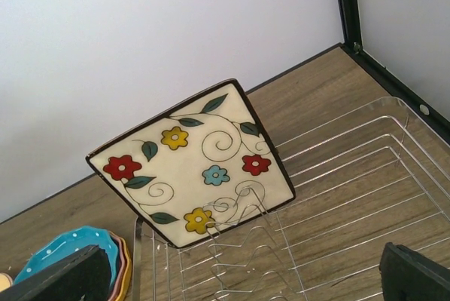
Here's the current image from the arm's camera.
**How big is the sideways gap from the hand to the rack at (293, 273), and which way? [centimeters] Round it.**
right: 7 cm

**how much further forward from the jaw tips to the rack
[centimeters] Round it.**
23 cm

**How far above or below the gripper's pointing line is the rack in the wrist camera image? [centimeters] Round it.**
down: 25 cm

